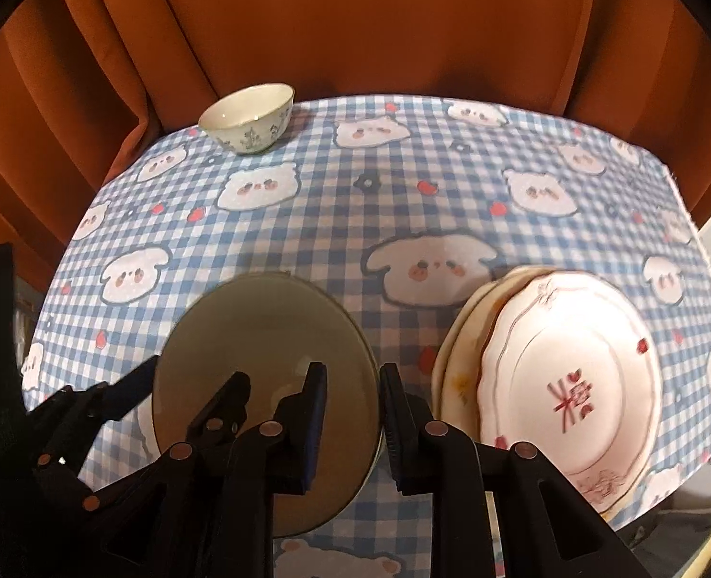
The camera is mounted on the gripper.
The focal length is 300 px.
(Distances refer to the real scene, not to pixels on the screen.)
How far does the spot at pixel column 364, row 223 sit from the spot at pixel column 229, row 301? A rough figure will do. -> around 7 inches
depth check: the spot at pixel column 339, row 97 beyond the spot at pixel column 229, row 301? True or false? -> true
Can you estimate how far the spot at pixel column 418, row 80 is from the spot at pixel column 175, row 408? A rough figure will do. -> around 20 inches
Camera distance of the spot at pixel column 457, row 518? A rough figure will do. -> around 2 inches
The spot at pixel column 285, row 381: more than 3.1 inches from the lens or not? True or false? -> true
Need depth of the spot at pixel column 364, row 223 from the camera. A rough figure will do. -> around 11 inches
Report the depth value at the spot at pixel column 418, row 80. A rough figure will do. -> around 15 inches
